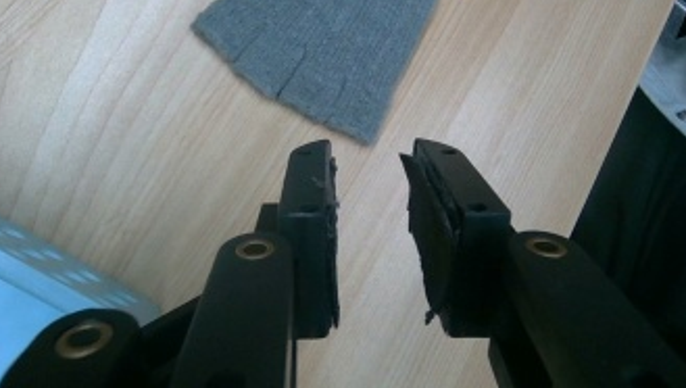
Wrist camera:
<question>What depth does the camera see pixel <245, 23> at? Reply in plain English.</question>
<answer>20.2 centimetres, roughly.</answer>
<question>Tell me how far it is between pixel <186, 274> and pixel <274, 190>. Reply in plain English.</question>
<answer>Close to 5.0 centimetres.</answer>
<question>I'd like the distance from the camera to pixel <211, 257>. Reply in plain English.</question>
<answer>19.0 centimetres or so.</answer>
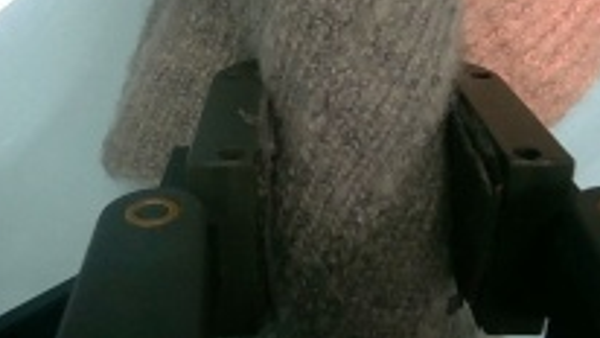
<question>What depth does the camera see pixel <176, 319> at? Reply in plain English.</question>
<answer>6.0 centimetres, roughly.</answer>
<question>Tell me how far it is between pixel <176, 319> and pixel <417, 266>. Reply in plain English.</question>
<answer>Close to 4.1 centimetres.</answer>
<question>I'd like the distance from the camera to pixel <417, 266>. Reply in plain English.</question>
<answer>9.0 centimetres or so.</answer>
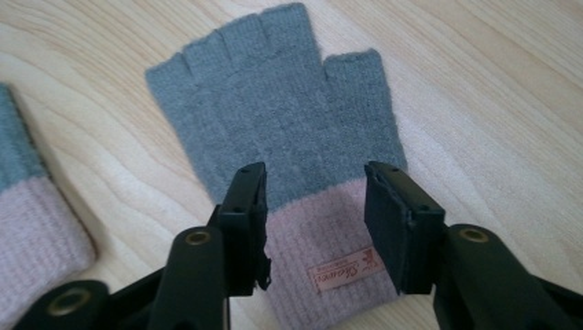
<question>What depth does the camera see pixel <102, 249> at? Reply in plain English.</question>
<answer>15.1 centimetres, roughly.</answer>
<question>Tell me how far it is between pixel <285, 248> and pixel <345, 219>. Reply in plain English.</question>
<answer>Close to 3.0 centimetres.</answer>
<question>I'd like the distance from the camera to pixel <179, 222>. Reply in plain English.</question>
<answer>15.1 centimetres or so.</answer>
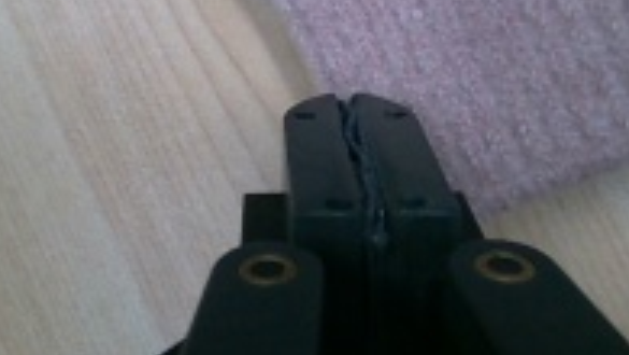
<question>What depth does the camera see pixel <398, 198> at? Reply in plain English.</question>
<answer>7.7 centimetres, roughly.</answer>
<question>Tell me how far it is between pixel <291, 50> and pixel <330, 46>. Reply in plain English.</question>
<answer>Close to 1.8 centimetres.</answer>
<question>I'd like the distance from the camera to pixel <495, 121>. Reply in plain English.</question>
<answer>10.5 centimetres or so.</answer>
